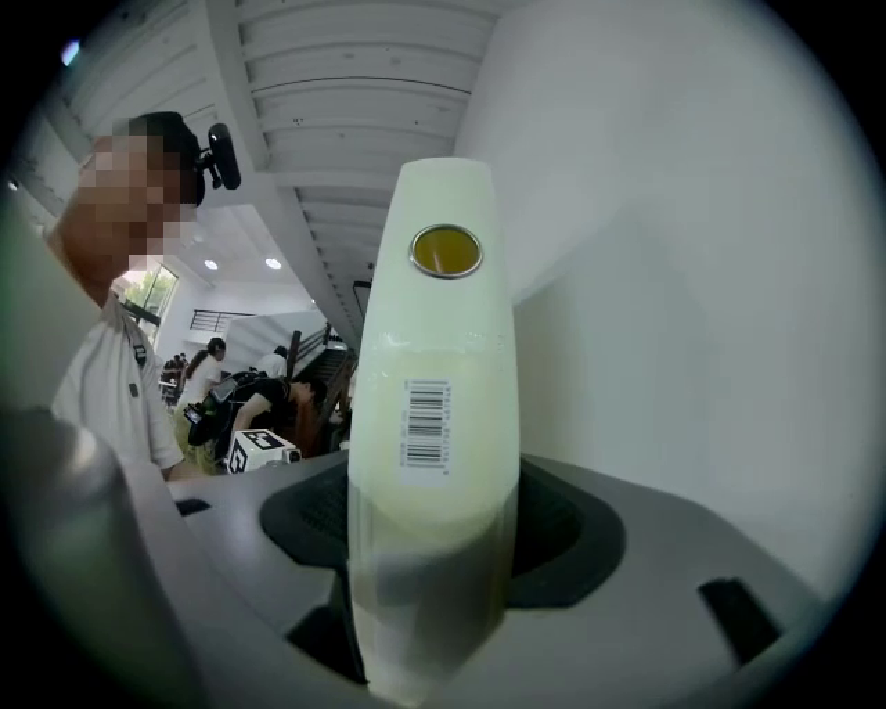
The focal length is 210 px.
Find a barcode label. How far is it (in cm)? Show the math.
Position in the image: (422, 421)
Opposite edges: (424, 478), (426, 380)
Apparent size = sqrt((426 - 424)^2 + (478 - 380)^2) = 98 px
Physical size: about 3.7 cm
Distance = focal length * physical size / apparent size = 210 * 3.7 / 98 = 7.9 cm
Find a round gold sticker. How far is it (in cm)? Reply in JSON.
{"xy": [440, 252], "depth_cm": 9.4}
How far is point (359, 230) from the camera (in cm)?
169.4
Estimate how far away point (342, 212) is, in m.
1.488
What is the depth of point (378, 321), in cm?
8.5
